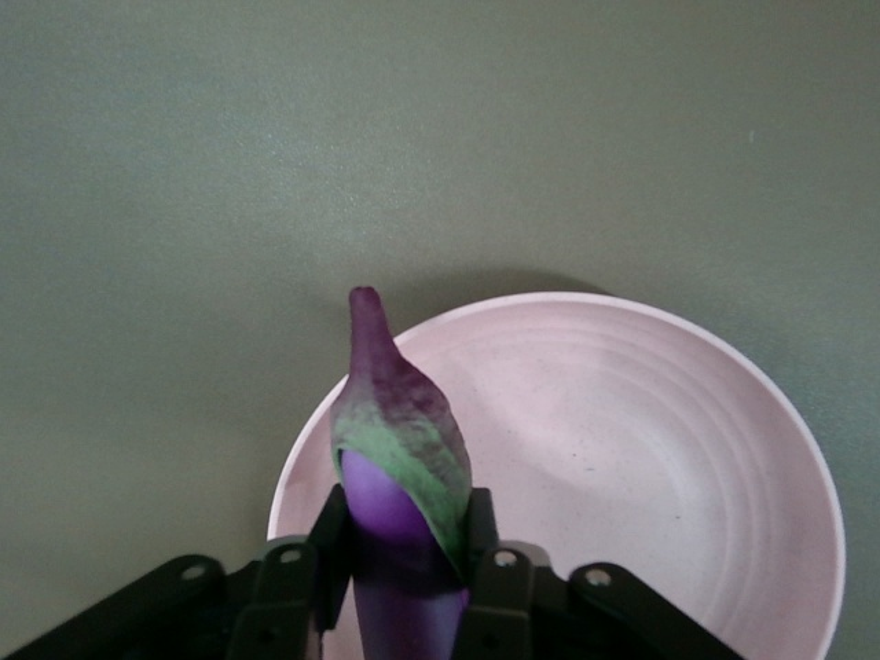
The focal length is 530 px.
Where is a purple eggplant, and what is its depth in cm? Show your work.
Position in the image: (402, 464)
Endpoints: (342, 483), (468, 463)
Size in the image = sqrt((468 - 342)**2 + (483 - 463)**2) = 128 px
Physical size ~ 3.2 cm
Depth = focal length * physical size / size in the image = 530 * 3.2 / 128 = 13.2 cm
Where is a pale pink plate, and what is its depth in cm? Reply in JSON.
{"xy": [630, 443], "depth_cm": 19.7}
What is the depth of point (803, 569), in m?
0.185
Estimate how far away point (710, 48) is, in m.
0.183
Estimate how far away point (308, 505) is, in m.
0.193
